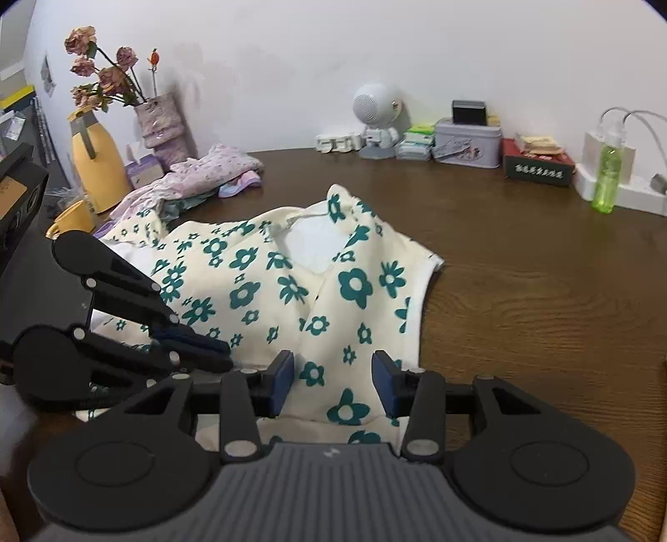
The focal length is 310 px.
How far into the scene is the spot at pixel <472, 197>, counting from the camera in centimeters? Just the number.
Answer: 34
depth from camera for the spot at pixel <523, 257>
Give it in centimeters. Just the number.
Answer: 24
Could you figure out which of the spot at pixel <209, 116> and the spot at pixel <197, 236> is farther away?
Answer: spot at pixel <209, 116>
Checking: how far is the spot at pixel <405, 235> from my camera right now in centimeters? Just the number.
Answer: 30
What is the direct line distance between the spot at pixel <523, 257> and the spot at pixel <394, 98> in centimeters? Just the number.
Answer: 35
